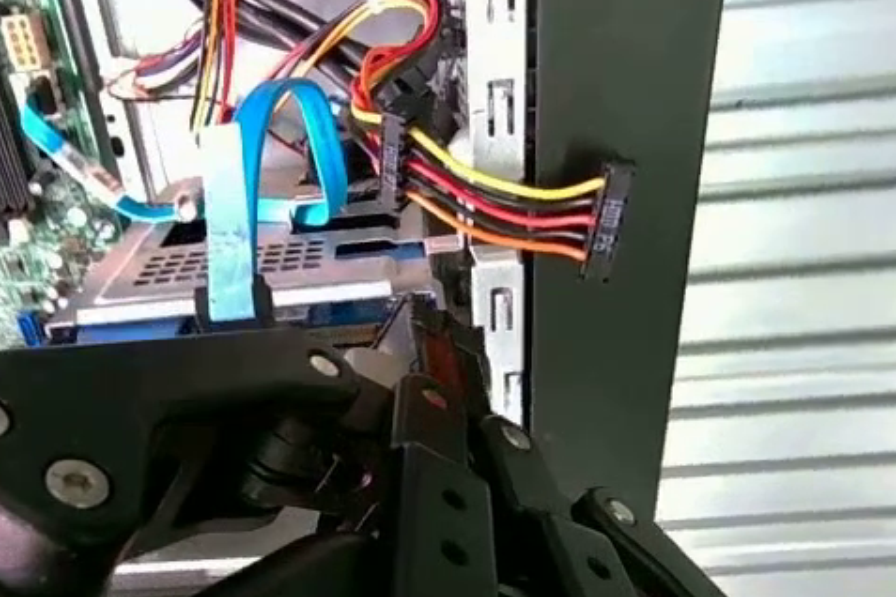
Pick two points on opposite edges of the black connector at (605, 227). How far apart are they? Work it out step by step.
Actual size ≈ 2.4 cm
Opposite edges: (594, 278), (620, 161)
Size in the image = √((620 − 594)² + (278 − 161)²) = 120 px
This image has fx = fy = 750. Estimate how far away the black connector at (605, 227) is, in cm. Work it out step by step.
Depth = focal length × actual size / size in the image = 750 × 2.4 / 120 = 15.0 cm
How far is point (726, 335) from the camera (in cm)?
37.8
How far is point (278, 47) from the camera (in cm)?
25.2
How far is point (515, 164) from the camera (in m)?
0.165
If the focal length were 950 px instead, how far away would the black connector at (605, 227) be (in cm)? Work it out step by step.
Depth = focal length × actual size / size in the image = 950 × 2.4 / 120 = 19.0 cm
